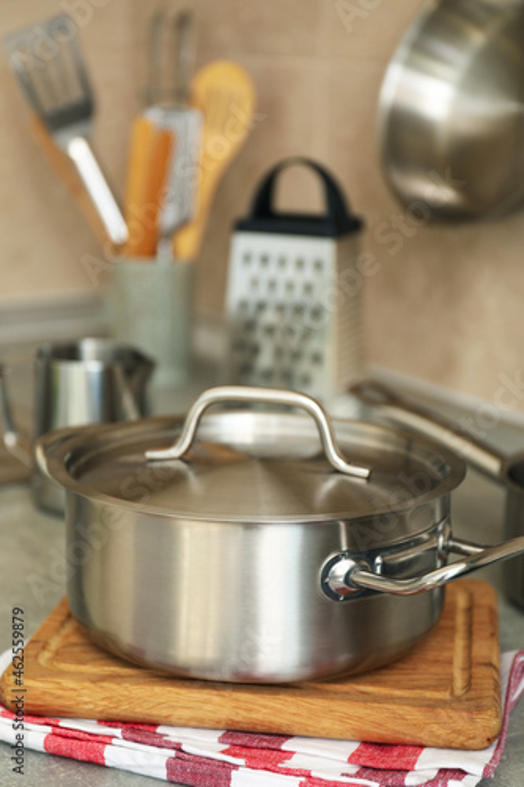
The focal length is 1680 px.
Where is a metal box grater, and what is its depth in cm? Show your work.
Position in the image: (296, 295)
Opposite edges: (296, 159), (296, 389)
Apparent span = 389 − 159 = 230 px
Real span ≈ 18.3 cm
Distance from the camera = focal length × real span ÷ apparent span = 1680 × 18.3 ÷ 230 = 133.7 cm
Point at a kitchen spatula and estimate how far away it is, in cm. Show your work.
Position in the image: (217, 139)
Opposite edges: (189, 258), (233, 63)
Apparent span = √((233 − 189)² + (258 − 63)²) = 200 px
Real span ≈ 18.0 cm
Distance from the camera = focal length × real span ÷ apparent span = 1680 × 18.0 ÷ 200 = 151.2 cm
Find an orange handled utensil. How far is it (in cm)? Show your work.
Position in the image: (147, 186)
Opposite edges: (140, 257), (151, 123)
Apparent span = √((151 − 140)² + (257 − 123)²) = 134 px
Real span ≈ 11.9 cm
Distance from the camera = focal length × real span ÷ apparent span = 1680 × 11.9 ÷ 134 = 149.2 cm
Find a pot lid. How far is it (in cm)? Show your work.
Position in the image: (250, 466)
Opposite edges: (40, 460), (461, 472)
Apparent span = √((461 − 40)² + (472 − 460)²) = 421 px
Real span ≈ 24.8 cm
Distance from the camera = focal length × real span ÷ apparent span = 1680 × 24.8 ÷ 421 = 99.0 cm
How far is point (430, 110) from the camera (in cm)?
125.9
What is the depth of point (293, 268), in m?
1.33
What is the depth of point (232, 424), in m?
1.05
